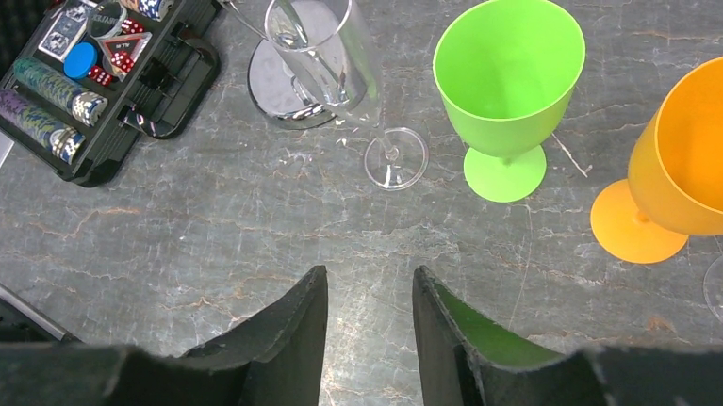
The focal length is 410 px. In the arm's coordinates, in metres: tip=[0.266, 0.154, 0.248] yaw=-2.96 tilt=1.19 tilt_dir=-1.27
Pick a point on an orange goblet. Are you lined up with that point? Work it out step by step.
Orange goblet: at (715, 124)
Going straight down, the gripper lands at: (447, 316)
Error right in the image ≈ 0.175 m
Error up in the image ≈ 0.097 m
Image right, in the arm's axes = (cos(yaw), sin(yaw)) = (cos(-2.96), sin(-2.96)) = (-0.984, -0.181)
Image up, in the arm's axes = (-sin(yaw), cos(yaw)) = (0.181, -0.984)
Move = error right × image right + error up × image up = 0.175 × (-0.984, -0.181) + 0.097 × (0.181, -0.984) = (-0.155, -0.127) m
Goal = tip + move = (0.266, 0.154) + (-0.155, -0.127) = (0.111, 0.027) m
Length of the move = √((-0.155)² + (-0.127)²) = 0.200 m
Lined up (within 0.02 m)? 0.200 ≥ 0.02, so no
